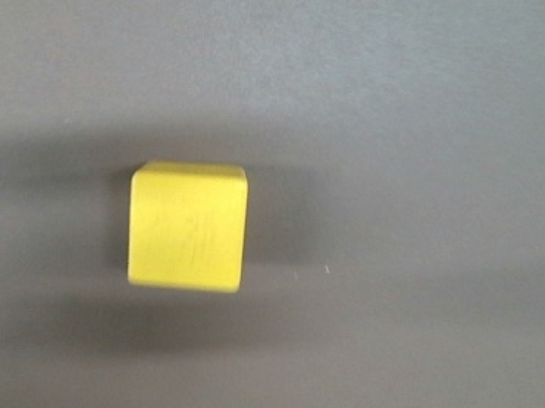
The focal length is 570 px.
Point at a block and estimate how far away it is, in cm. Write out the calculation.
Location: (185, 225)
Opposite edges: (128, 221), (245, 230)
Apparent size = sqrt((245 - 128)^2 + (230 - 221)^2) = 117 px
Real size: about 5.3 cm
Distance from the camera = focal length * real size / apparent size = 570 * 5.3 / 117 = 25.8 cm
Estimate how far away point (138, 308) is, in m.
0.313
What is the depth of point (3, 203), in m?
0.302
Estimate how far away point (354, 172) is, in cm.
29.0
